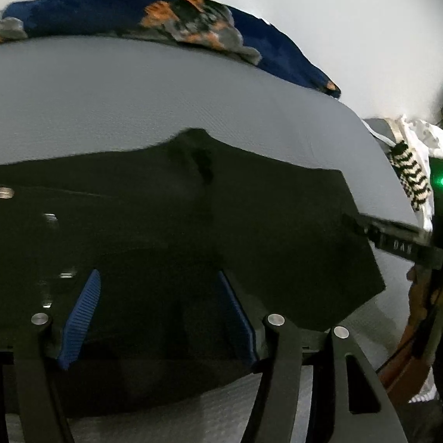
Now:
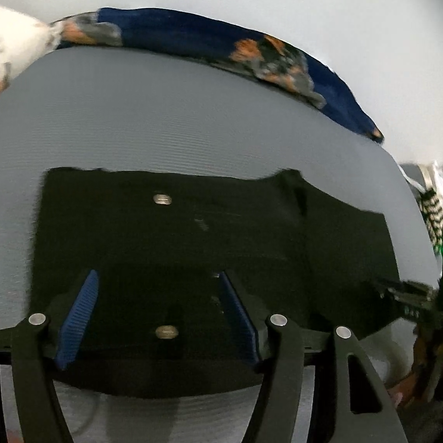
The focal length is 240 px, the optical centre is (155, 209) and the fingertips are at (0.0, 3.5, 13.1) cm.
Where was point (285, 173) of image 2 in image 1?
[182, 135]
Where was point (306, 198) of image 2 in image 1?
[212, 162]
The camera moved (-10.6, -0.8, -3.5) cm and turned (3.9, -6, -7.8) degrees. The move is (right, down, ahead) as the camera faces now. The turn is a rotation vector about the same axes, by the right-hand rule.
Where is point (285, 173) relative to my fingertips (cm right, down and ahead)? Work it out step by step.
In image 1: (182, 135)
Lens distortion: too large to triangulate
Estimated depth ≈ 28.8 cm
Right of the camera ≈ 17.6 cm
Down from the camera ≈ -4.9 cm
From the fingertips = (right, down, depth) - fingertips = (17.6, -4.9, 28.8) - (0.0, 3.5, 13.1) = (17.6, -8.4, 15.7) cm
Between the fingers? no
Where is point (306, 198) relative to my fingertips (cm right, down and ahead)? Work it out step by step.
In image 1: (212, 162)
Lens distortion: too large to triangulate
Estimated depth ≈ 27.4 cm
Right of the camera ≈ 20.2 cm
Down from the camera ≈ -1.5 cm
From the fingertips = (right, down, depth) - fingertips = (20.2, -1.5, 27.4) - (0.0, 3.5, 13.1) = (20.2, -5.0, 14.3) cm
Between the fingers? no
